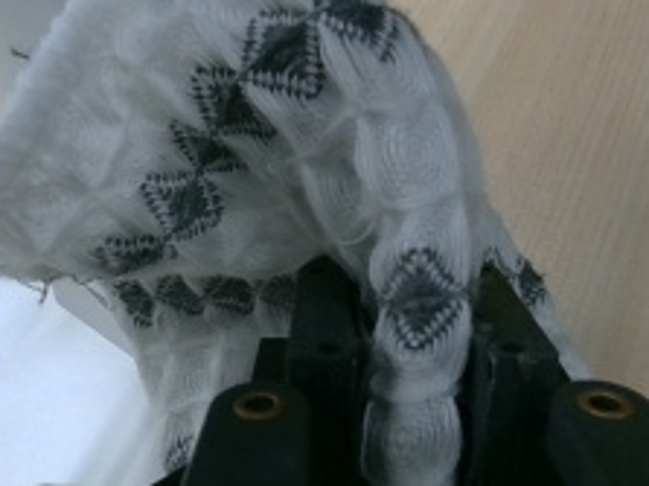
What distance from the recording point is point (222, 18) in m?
0.07

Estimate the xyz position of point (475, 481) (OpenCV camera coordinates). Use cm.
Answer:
(1.9, 3.0, 7.7)

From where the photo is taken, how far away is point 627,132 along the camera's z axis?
17.1 centimetres

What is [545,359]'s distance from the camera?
72 millimetres

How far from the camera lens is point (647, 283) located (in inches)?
5.68

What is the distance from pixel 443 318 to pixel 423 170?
0.059 feet

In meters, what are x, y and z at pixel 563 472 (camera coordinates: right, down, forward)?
(0.024, 0.024, 0.063)

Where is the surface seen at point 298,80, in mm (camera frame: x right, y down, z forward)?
(-3, -19, 74)

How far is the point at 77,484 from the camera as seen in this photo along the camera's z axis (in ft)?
0.44

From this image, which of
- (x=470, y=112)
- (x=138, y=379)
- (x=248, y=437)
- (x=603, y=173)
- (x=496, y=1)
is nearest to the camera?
(x=248, y=437)

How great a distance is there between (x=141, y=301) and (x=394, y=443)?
0.05 metres

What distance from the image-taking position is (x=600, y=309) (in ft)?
0.47

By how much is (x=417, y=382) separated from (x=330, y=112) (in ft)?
0.11

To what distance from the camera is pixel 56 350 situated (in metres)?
0.15

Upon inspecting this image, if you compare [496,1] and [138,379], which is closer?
[138,379]

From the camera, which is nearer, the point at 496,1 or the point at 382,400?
the point at 382,400

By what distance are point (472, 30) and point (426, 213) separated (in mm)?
156

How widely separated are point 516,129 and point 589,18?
2.07 inches

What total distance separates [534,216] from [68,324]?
0.12m

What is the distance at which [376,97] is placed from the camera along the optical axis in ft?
0.24

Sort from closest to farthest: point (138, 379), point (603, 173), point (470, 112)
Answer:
point (138, 379), point (603, 173), point (470, 112)

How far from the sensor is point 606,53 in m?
0.19

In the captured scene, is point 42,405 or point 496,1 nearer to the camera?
point 42,405
